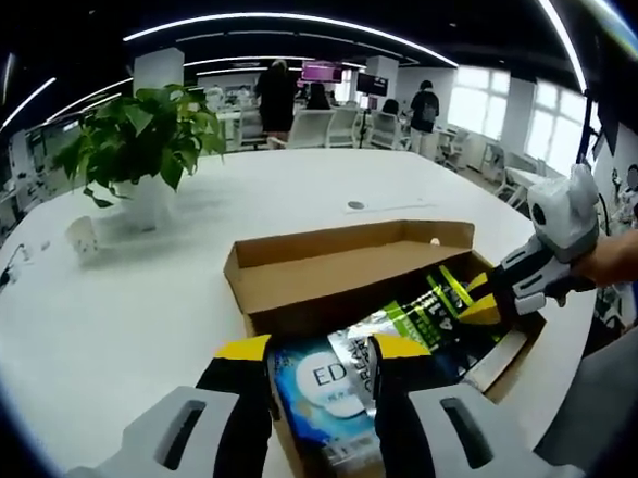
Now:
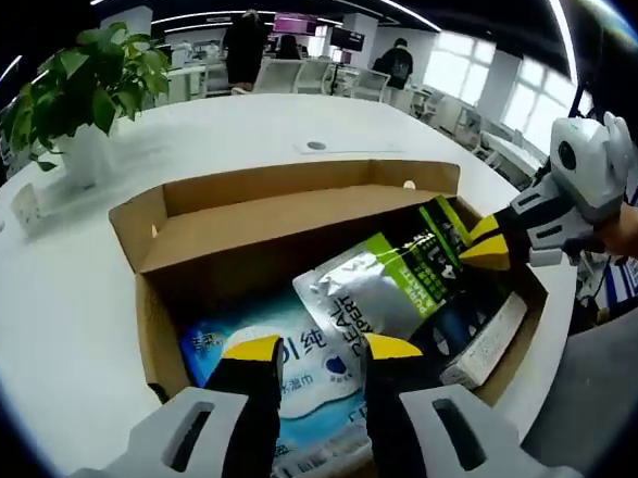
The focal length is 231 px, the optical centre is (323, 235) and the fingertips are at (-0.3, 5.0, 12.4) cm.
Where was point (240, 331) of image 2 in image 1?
[309, 356]
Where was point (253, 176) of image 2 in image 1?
[311, 238]
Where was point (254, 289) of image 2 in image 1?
[310, 329]
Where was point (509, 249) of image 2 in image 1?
[497, 303]
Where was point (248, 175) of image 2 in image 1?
[307, 238]
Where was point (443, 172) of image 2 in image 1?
[461, 230]
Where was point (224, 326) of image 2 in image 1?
[297, 352]
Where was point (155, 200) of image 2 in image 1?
[234, 256]
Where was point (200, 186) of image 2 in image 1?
[267, 245]
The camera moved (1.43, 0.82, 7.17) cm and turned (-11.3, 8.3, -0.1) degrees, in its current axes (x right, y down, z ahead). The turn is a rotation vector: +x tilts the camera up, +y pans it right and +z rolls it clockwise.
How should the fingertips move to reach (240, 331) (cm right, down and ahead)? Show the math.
Same point in image 1: (309, 356)
Lens distortion: too large to triangulate
Depth by eye ≈ 14.6 cm
Right of the camera ≈ -5.9 cm
Down from the camera ≈ 6.9 cm
Offset = (right, down, depth) - fingertips = (-5.9, 6.9, 14.6) - (-0.3, 5.0, 12.4) = (-5.6, 1.9, 2.2) cm
If I closed now, would that point be between the fingertips? no
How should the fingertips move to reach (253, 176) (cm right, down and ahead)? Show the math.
Same point in image 1: (311, 238)
Lens distortion: too large to triangulate
Depth by eye ≈ 25.9 cm
Right of the camera ≈ -8.3 cm
Down from the camera ≈ -7.0 cm
Offset = (right, down, depth) - fingertips = (-8.3, -7.0, 25.9) - (-0.3, 5.0, 12.4) = (-8.0, -12.0, 13.5) cm
If I closed now, would that point be between the fingertips? no
